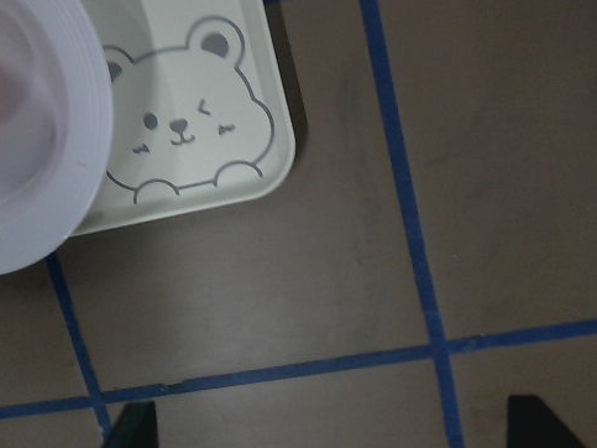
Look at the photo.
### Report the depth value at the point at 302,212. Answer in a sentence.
The depth of the point at 302,212 is 0.358 meters.

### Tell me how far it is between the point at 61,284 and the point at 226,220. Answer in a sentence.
distance from the point at 61,284 to the point at 226,220 is roughly 0.131 meters

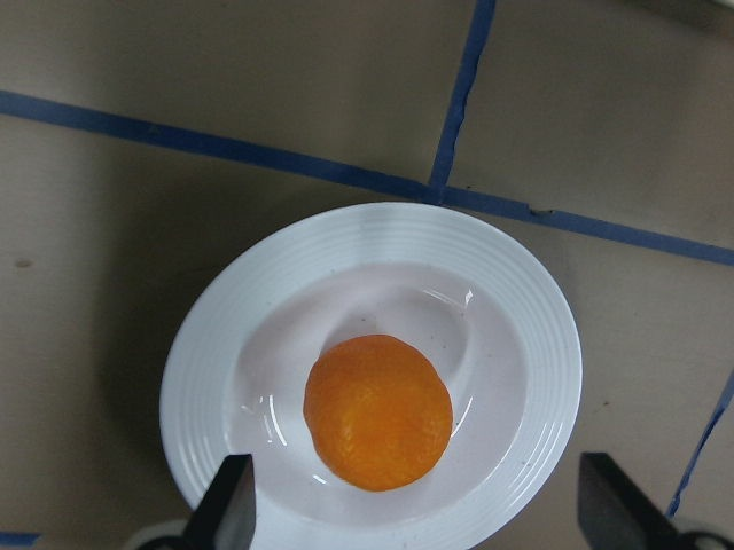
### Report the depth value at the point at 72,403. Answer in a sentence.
The depth of the point at 72,403 is 0.282 meters.

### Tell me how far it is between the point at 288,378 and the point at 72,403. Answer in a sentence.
distance from the point at 288,378 to the point at 72,403 is roughly 0.114 meters

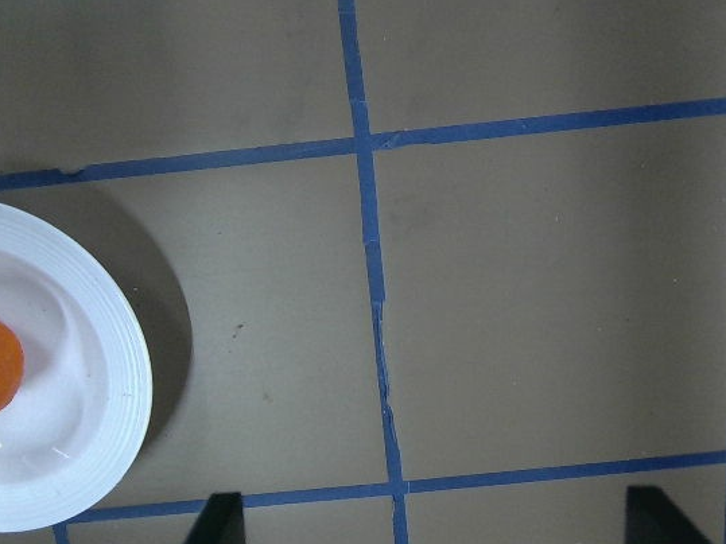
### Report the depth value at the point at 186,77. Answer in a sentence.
The depth of the point at 186,77 is 0.386 meters.

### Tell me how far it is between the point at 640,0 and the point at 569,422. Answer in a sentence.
distance from the point at 640,0 to the point at 569,422 is roughly 0.274 meters

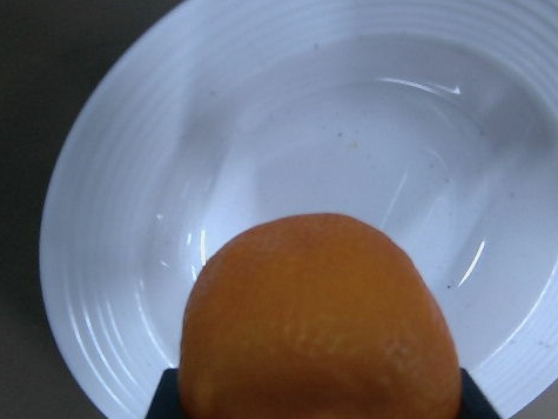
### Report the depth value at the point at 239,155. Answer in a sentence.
The depth of the point at 239,155 is 0.194 meters.

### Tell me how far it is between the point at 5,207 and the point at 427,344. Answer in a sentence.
distance from the point at 5,207 to the point at 427,344 is roughly 0.156 meters

